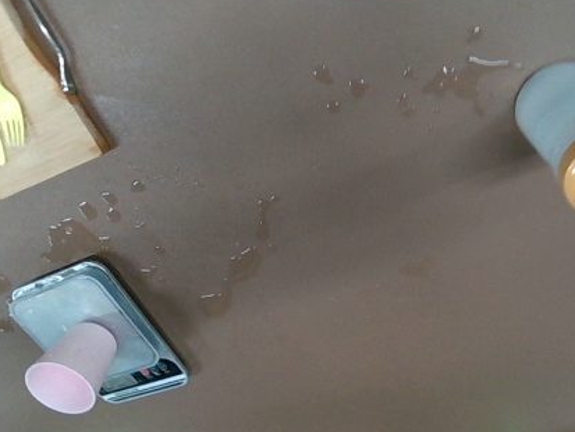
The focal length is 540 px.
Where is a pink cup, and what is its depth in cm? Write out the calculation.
Position in the image: (67, 376)
Endpoints: (54, 346), (97, 391)
Apparent span = √((97 − 54)² + (391 − 346)²) = 62 px
True span ≈ 6.9 cm
Distance from the camera = focal length × true span ÷ apparent span = 540 × 6.9 ÷ 62 = 60.1 cm
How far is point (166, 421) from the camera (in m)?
0.79
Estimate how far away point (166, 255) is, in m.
0.62
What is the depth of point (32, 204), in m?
0.60
